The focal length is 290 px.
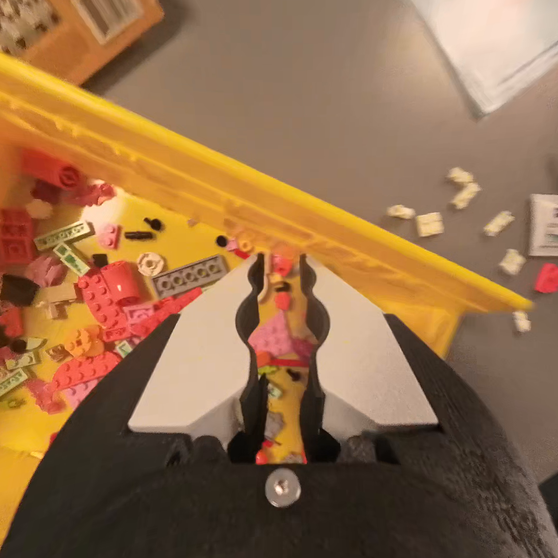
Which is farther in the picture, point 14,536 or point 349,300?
point 349,300

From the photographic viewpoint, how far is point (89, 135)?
4.76 inches

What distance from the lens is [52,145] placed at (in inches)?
6.12

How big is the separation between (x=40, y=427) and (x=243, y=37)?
0.291m

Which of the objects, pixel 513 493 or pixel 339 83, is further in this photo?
pixel 339 83

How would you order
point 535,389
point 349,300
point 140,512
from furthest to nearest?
1. point 535,389
2. point 349,300
3. point 140,512

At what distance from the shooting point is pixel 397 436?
0.061m

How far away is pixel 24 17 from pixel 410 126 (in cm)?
23.5

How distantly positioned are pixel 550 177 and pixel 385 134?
148mm

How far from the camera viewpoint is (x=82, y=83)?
193 millimetres

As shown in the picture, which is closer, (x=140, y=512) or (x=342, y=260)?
(x=140, y=512)

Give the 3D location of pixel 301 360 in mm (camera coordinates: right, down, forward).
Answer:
(16, 59, 207)

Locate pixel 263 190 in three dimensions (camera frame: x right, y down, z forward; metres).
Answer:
(-0.005, -0.031, 0.106)

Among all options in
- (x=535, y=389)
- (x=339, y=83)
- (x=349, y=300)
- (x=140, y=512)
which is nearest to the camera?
(x=140, y=512)

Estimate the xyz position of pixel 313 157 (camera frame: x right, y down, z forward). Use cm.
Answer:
(2.5, -8.7, 21.3)

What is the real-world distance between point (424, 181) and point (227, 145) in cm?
14.9

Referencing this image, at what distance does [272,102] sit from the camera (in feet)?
0.685

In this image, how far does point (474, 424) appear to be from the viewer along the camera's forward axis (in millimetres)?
62

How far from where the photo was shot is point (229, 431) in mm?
69

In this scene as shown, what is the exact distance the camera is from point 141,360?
0.079 m

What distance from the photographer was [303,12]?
210 millimetres

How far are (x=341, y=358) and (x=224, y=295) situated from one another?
0.046m

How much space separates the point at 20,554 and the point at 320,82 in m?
0.257
